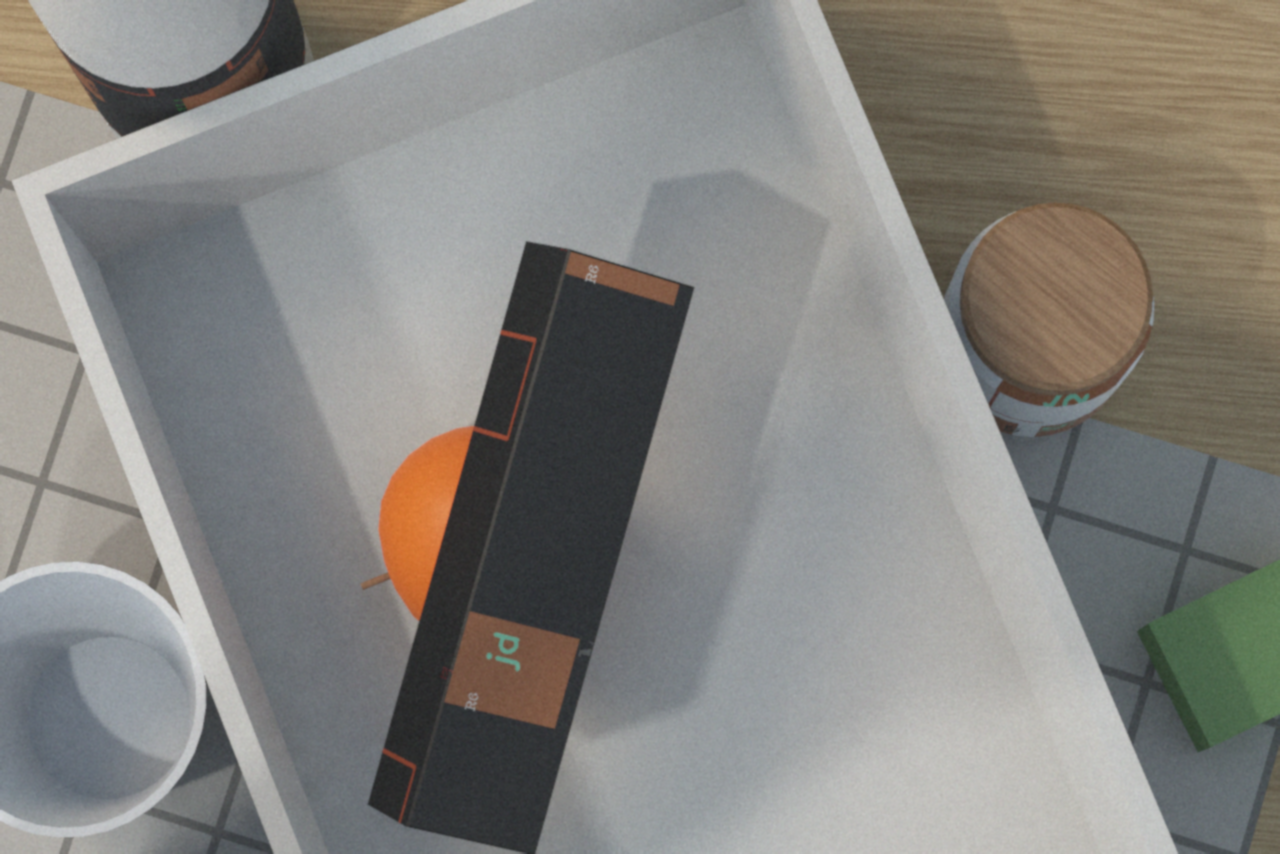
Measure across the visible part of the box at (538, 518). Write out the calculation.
Actual span ≈ 18.9 cm
Edge pixels: (449, 836), (610, 262)
Span in pixels = √((610 − 449)² + (836 − 262)²) = 596 px
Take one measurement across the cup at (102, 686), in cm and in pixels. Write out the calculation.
Actual span ≈ 8.4 cm
Edge pixels: (102, 566), (102, 831)
Span in pixels = 831 − 566 = 265 px
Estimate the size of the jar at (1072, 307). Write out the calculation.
Actual span ≈ 6.4 cm
Edge pixels: (966, 352), (1149, 275)
Span in pixels = √((1149 − 966)² + (352 − 275)²) = 199 px
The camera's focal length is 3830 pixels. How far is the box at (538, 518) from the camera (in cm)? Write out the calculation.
Distance = focal length × actual span / span in pixels = 3830 × 18.9 / 596 = 121.5 cm
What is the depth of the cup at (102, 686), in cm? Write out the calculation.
Distance = focal length × actual span / span in pixels = 3830 × 8.4 / 265 = 121.4 cm
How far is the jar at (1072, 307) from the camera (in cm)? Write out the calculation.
Distance = focal length × actual span / span in pixels = 3830 × 6.4 / 199 = 123.2 cm
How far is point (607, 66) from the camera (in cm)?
134.3
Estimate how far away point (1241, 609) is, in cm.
128.7
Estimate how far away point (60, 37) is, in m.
1.160
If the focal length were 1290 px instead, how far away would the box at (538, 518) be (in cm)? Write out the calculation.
Distance = focal length × actual span / span in pixels = 1290 × 18.9 / 596 = 40.9 cm
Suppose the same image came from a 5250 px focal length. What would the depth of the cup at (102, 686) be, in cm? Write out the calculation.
Distance = focal length × actual span / span in pixels = 5250 × 8.4 / 265 = 166.4 cm
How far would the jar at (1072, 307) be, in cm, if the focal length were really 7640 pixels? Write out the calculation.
Distance = focal length × actual span / span in pixels = 7640 × 6.4 / 199 = 245.7 cm
